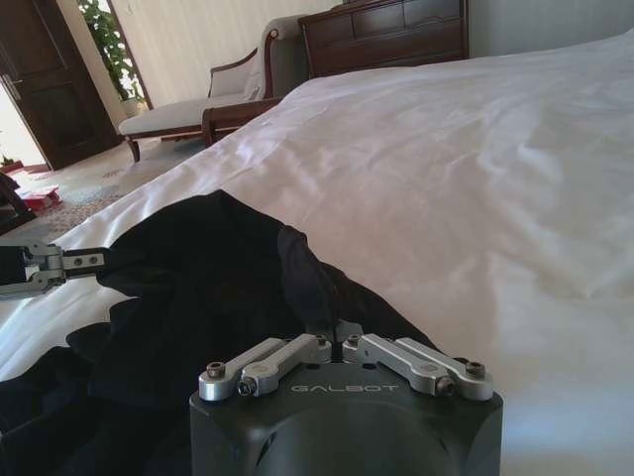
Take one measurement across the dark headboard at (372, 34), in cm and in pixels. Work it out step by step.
True size ≈ 112.2 cm
Edge pixels: (305, 42), (468, 23)
Size in pixels = √((468 − 305)² + (42 − 23)²) = 164 px
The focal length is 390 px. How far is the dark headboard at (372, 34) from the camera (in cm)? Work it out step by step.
Depth = focal length × true size / size in pixels = 390 × 112.2 / 164 = 266.8 cm
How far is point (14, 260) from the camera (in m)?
0.252
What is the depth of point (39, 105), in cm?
399.2
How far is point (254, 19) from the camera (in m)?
3.391
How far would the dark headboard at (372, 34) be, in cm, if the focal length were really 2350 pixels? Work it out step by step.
Depth = focal length × true size / size in pixels = 2350 × 112.2 / 164 = 1607.7 cm
